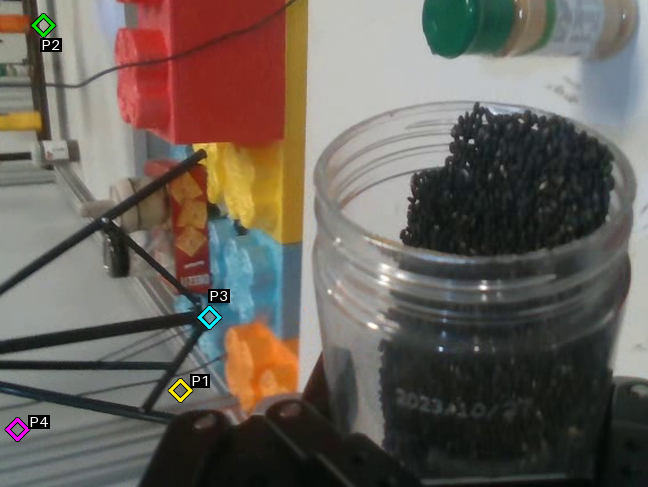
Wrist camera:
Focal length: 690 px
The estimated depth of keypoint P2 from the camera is 80 inches.
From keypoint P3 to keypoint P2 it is 52 inches.
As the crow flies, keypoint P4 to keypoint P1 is 10 inches.
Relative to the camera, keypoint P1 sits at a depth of 47 inches.
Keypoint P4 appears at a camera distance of 43 inches.
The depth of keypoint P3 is 45 inches.
